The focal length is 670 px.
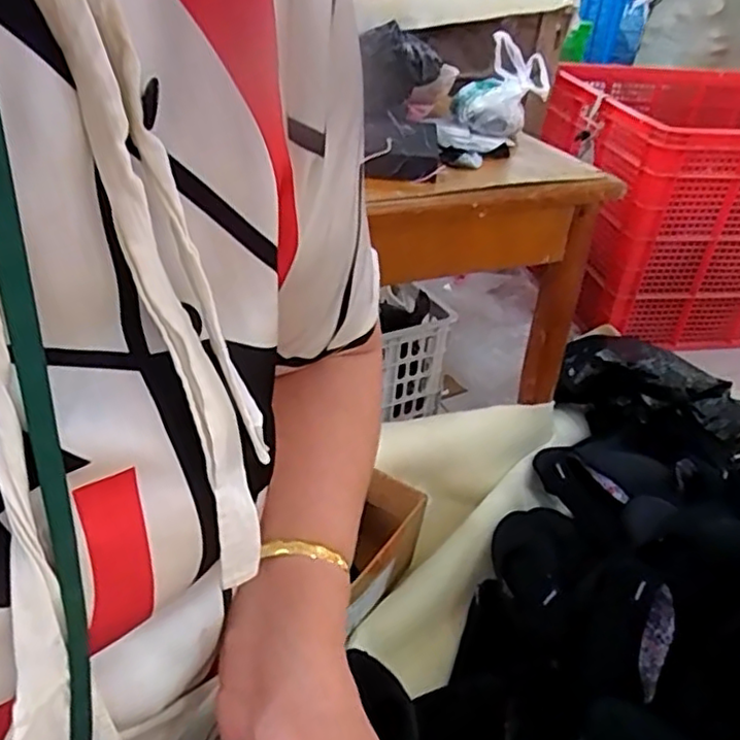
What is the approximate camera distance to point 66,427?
0.687 ft

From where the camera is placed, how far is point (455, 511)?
1.085 metres

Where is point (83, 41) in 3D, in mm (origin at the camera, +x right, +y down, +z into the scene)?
(-75, -86, 174)

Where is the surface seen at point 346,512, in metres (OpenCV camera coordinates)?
(-0.013, 0.077, 0.359)

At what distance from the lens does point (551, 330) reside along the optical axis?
1.010m

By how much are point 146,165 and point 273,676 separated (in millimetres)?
217

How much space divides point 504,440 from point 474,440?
50 mm

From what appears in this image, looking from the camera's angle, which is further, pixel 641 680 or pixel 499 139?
pixel 499 139

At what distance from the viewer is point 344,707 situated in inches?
11.71

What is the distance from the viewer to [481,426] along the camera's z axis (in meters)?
1.104

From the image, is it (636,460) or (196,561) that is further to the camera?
(636,460)

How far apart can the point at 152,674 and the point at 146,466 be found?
0.126 metres

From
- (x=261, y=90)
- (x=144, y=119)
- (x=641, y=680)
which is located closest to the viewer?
(x=144, y=119)

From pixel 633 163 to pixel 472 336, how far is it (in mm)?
512

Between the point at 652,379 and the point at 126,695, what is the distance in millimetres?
1079

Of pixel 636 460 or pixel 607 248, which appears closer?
pixel 636 460

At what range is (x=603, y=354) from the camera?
1.213 m

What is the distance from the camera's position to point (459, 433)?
1.102 m

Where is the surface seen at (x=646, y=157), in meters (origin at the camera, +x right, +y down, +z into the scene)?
(0.585, -0.450, 1.407)

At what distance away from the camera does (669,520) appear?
0.865 m

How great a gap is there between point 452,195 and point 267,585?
604mm

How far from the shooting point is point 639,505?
3.022 ft

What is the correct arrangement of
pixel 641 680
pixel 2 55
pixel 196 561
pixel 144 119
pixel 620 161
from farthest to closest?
pixel 620 161 > pixel 641 680 > pixel 196 561 > pixel 144 119 > pixel 2 55
